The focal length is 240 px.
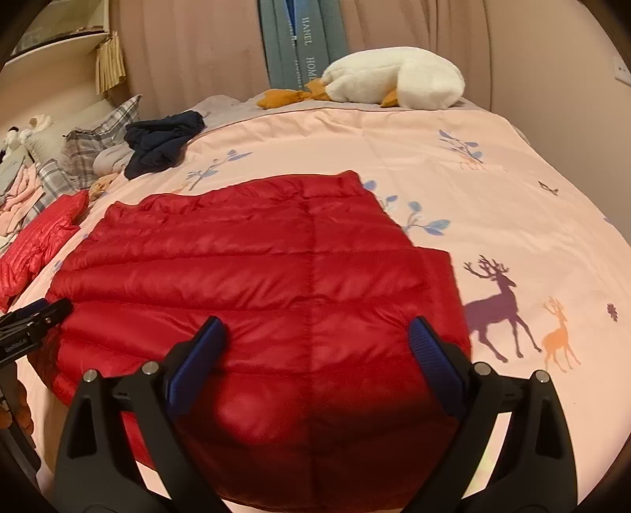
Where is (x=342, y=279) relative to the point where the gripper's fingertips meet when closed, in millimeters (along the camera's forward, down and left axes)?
(0, -21, -13)

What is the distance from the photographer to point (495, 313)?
15.7 cm

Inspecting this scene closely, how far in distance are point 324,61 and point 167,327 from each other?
1.41 metres

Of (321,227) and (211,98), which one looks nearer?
(321,227)

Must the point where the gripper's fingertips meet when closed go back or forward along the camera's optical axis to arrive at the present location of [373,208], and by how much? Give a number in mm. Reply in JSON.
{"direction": "forward", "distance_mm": 74}

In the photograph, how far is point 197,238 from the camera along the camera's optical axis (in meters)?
0.14

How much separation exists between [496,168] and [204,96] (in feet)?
5.07

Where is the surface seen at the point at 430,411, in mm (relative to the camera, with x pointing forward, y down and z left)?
(85, 74, -53)

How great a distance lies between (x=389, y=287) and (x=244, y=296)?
0.08 m

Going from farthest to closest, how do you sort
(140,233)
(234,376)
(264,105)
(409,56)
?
(264,105), (409,56), (140,233), (234,376)

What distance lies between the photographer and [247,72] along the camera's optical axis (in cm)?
107.1

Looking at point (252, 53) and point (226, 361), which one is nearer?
point (226, 361)

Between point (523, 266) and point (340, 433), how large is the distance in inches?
9.51

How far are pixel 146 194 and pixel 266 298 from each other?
1.881ft

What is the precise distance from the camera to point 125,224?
18.9 centimetres

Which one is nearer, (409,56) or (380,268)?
(380,268)

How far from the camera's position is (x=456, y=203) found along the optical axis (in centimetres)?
28.6

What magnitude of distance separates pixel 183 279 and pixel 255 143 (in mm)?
586

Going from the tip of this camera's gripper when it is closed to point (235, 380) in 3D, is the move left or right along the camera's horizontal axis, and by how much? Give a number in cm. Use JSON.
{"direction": "left", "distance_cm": 3.8}

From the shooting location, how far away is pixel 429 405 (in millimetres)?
87

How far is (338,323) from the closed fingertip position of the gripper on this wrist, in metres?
0.02

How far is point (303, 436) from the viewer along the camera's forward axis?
82 mm

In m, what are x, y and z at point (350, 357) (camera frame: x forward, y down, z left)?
(0.104, 0.049, -0.016)

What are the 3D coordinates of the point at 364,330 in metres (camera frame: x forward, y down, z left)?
(0.111, 0.038, -0.023)

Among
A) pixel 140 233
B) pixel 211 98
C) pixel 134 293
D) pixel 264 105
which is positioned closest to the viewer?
pixel 134 293

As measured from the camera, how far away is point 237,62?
1029mm

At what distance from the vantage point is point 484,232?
0.24 metres
